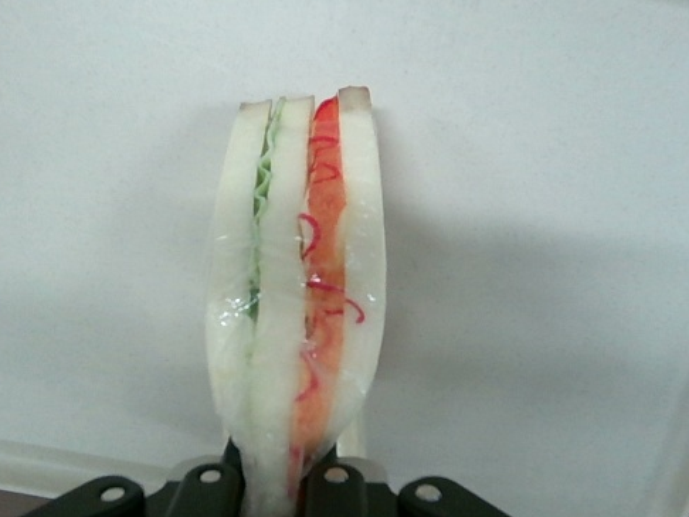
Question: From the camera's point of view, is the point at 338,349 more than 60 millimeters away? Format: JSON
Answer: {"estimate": true}

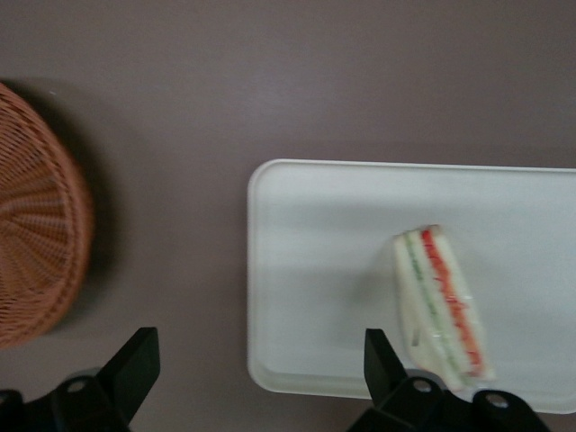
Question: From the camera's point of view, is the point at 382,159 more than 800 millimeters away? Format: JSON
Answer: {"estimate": false}

